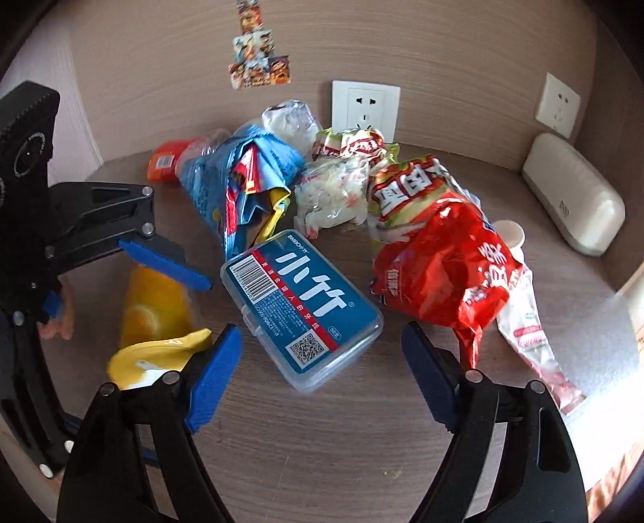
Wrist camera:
Is it wrong to say the long white wrapper isn't to the right of the blue label located at (302, 306)?
a) yes
b) no
a) yes

If you index the photo as a matrix with rows counted from the top, does the long white wrapper sit in a later row than the orange label located at (165, 164)?
a) yes
b) no
a) yes

Hit the long white wrapper from its left side, as seen in the image: would it move toward the picture's middle?
a) yes
b) no
b) no

Trimming one side off the image so that the paper cup is cut out, which side goes, the left or right?
a) right
b) left
a) right

Making a collage where they overlap and the real depth order is kept, which of the long white wrapper or the orange label located at (165, 164) goes in front?
a) the long white wrapper
b) the orange label
a) the long white wrapper

